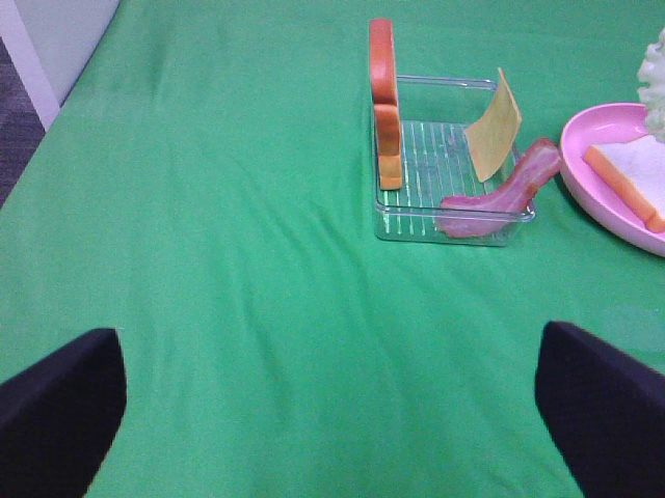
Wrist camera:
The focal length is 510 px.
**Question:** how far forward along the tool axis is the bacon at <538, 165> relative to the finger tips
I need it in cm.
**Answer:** Roughly 31.6 centimeters.

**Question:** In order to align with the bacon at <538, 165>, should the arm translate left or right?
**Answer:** Right.

